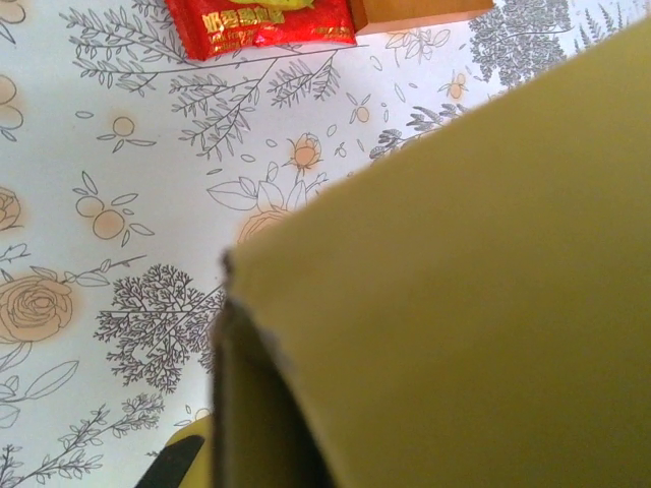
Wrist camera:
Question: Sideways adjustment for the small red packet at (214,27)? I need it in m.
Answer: Approximately 0.053 metres to the left.

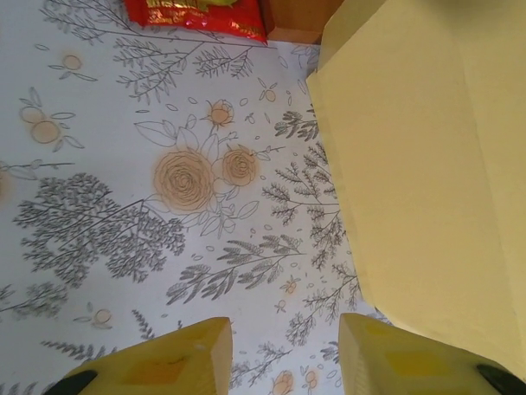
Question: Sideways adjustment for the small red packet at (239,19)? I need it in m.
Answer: Approximately 0.031 metres to the left.

